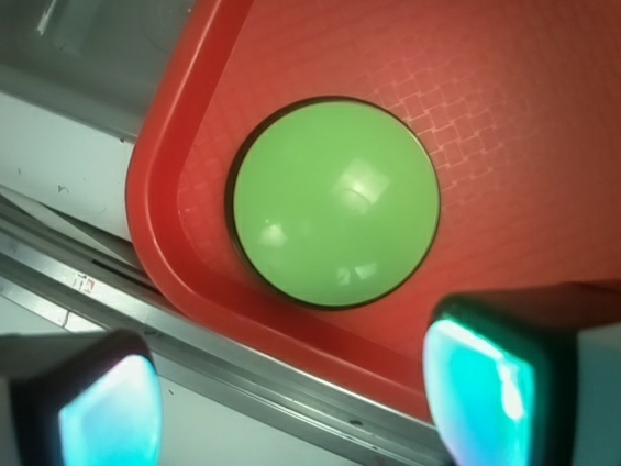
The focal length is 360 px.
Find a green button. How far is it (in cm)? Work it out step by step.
Position in the image: (332, 199)
Edges: (259, 127), (408, 276)
Size in the image = sqrt((408 - 259)^2 + (276 - 127)^2) = 211 px
Real size ≈ 7.3 cm
Depth = focal length * real size / size in the image = 360 * 7.3 / 211 = 12.5 cm
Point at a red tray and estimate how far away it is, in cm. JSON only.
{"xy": [523, 77], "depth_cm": 14.9}
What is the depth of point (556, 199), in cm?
15.0
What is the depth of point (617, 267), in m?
0.150
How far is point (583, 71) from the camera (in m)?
0.148
